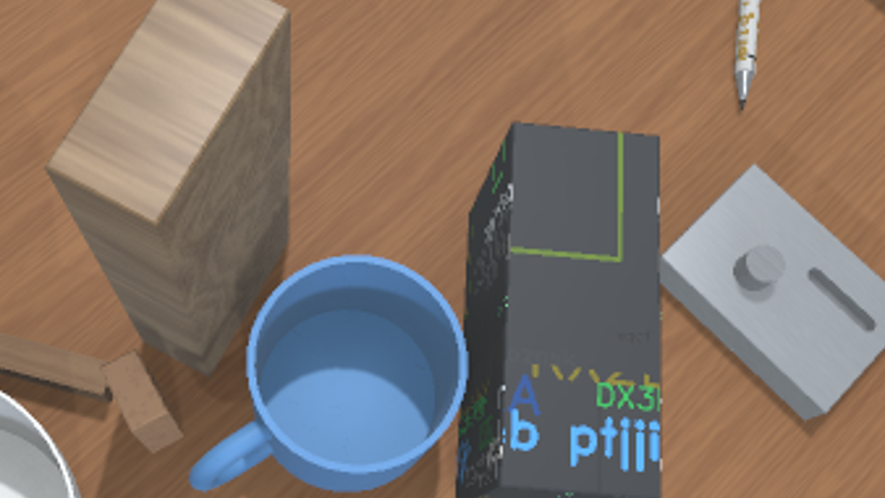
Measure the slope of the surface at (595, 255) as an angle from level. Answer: 0 deg.
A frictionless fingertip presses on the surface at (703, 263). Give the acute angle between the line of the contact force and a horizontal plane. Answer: 90 deg.
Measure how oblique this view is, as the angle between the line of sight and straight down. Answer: 19 deg.
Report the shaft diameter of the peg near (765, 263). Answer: 2 centimeters.
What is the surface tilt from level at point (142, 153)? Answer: 0 deg.
